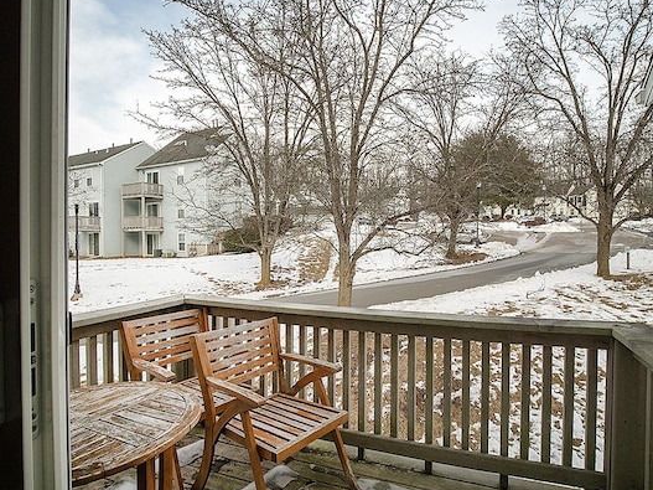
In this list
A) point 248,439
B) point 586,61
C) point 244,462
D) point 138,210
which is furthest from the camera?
point 586,61

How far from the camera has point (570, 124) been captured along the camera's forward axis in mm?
6114

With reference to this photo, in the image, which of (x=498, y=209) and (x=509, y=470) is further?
(x=498, y=209)

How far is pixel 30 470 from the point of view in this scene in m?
0.65

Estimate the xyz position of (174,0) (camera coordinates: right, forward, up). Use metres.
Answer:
(-1.80, 4.90, 2.89)

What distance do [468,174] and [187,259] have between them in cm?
409

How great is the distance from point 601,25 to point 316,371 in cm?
672

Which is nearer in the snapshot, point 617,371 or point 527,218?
point 617,371

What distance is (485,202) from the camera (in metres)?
5.40

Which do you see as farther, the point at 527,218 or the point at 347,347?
the point at 527,218

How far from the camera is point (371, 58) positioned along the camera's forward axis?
5346mm

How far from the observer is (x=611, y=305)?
199 inches

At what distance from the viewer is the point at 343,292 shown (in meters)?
5.62

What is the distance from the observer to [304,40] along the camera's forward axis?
5028mm

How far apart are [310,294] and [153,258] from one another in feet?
7.88

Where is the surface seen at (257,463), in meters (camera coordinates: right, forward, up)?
(-0.29, 1.77, -0.92)

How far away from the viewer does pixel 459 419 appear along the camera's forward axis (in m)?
3.81

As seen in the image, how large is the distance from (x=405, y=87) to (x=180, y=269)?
3838 mm

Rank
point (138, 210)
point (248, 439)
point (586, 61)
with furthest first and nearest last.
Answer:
point (586, 61) → point (138, 210) → point (248, 439)

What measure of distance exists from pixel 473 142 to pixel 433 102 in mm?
759

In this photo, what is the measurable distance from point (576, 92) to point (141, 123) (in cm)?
648

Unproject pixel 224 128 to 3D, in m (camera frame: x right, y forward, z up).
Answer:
(-1.50, 6.13, 1.72)

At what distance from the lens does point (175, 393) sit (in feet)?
5.88
